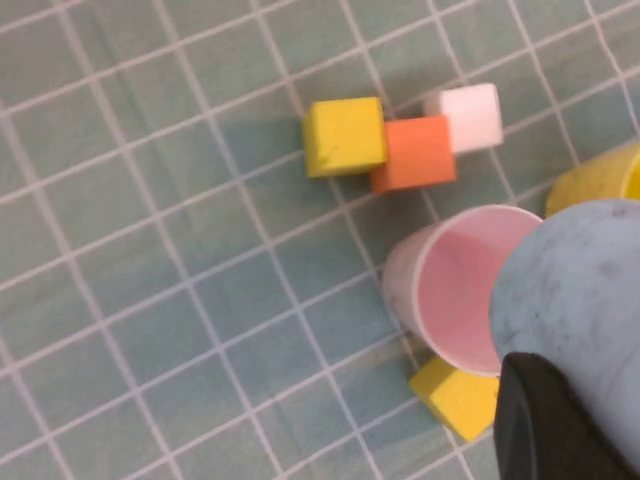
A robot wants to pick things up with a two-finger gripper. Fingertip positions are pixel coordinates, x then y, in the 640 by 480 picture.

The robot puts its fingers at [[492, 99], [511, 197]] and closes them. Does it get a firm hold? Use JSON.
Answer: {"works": false, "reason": "slips"}

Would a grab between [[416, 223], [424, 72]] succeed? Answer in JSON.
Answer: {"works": true}

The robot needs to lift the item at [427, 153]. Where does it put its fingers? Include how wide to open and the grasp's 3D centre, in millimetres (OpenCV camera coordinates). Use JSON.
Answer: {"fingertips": [[391, 111], [407, 213]], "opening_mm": 57, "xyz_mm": [43, -47, 335]}

